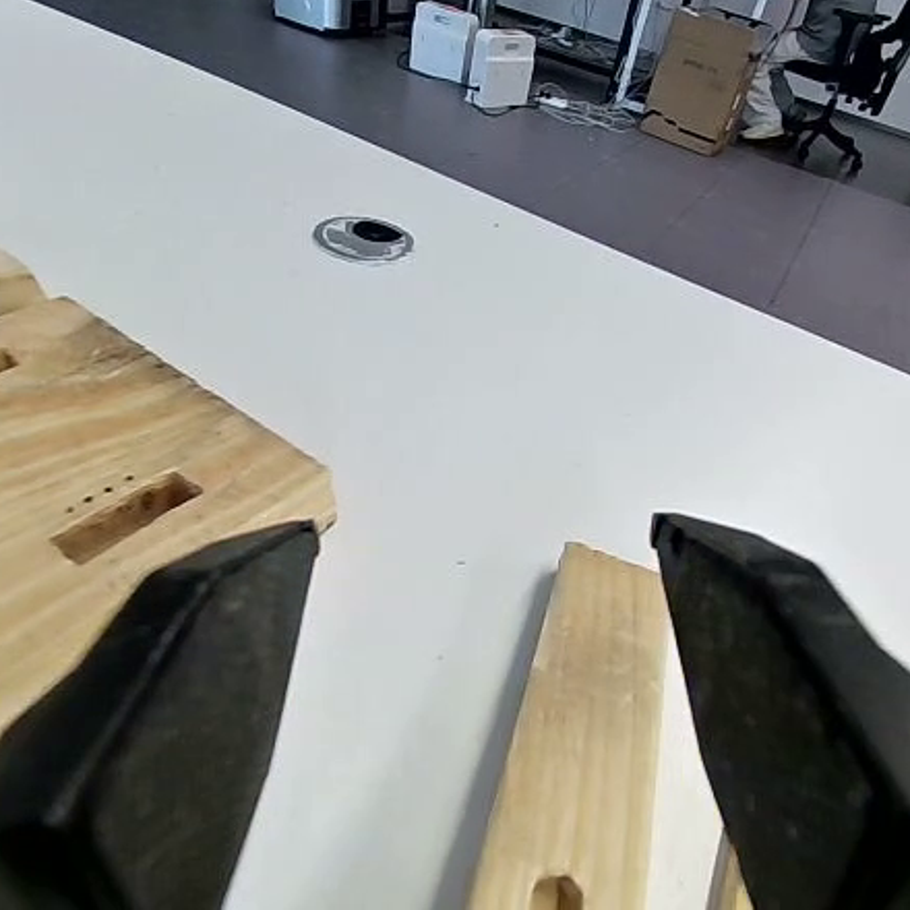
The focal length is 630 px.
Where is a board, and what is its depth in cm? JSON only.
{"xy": [571, 815], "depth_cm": 12.8}
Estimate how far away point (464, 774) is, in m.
0.152
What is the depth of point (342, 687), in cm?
16.2
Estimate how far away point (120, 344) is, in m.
0.209
